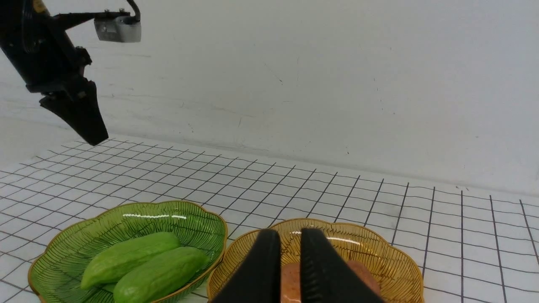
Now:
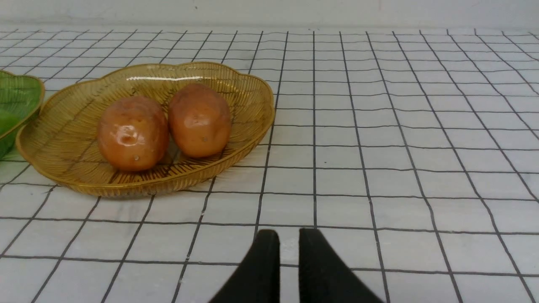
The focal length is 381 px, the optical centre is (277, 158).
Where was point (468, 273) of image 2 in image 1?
out of view
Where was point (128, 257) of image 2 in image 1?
out of view
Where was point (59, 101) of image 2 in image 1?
[237, 247]
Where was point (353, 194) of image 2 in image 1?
out of view
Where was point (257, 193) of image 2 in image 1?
out of view
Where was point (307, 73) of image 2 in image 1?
[455, 246]
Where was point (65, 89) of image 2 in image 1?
[243, 237]
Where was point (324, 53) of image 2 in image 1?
[473, 222]
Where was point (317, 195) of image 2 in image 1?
out of view
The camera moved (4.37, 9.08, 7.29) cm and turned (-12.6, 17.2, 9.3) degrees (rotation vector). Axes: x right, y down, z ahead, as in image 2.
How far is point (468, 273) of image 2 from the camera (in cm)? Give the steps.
In image 1: out of view, so can't triangulate
Depth by eye ≈ 27.2 cm
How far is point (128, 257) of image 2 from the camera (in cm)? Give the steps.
In image 1: out of view, so can't triangulate
Depth by eye ≈ 28.6 cm
